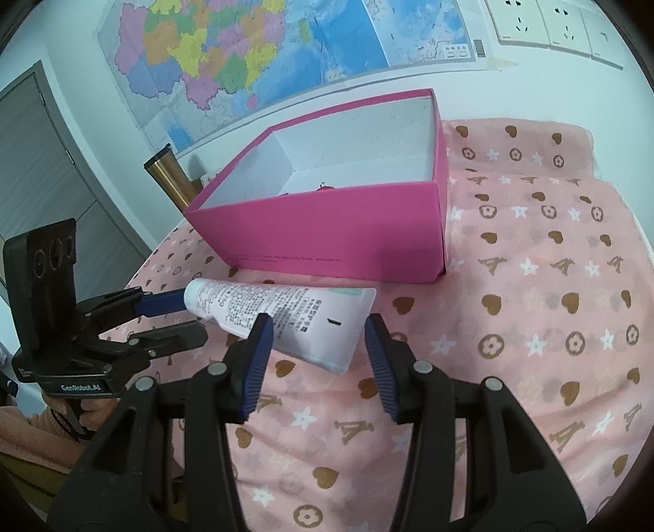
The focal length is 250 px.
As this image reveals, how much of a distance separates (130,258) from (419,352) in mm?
1621

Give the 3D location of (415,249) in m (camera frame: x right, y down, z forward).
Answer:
(0.074, -0.006, 0.181)

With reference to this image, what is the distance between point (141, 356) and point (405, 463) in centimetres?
17.7

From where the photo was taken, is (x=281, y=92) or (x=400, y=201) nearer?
(x=400, y=201)

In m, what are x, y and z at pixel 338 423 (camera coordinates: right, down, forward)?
(0.016, 0.120, 0.152)

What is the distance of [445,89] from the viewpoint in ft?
0.890

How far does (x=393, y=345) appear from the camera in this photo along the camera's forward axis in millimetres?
90

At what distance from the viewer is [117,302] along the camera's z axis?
0.538 ft

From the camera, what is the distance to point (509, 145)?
25.6 centimetres

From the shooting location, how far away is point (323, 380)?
0.183m

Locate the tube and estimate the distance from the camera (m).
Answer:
[286,315], 0.135 m

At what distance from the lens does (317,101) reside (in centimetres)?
37.7

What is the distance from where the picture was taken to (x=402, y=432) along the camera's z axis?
130 millimetres

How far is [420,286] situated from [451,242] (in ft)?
0.193

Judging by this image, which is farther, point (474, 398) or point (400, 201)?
point (400, 201)

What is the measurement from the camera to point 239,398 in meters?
0.067

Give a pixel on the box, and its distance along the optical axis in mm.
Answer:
(327, 229), 205 mm

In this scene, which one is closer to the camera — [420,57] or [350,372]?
[350,372]

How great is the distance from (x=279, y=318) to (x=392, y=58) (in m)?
0.373

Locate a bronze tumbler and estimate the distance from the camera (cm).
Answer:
(171,180), 51.9 cm
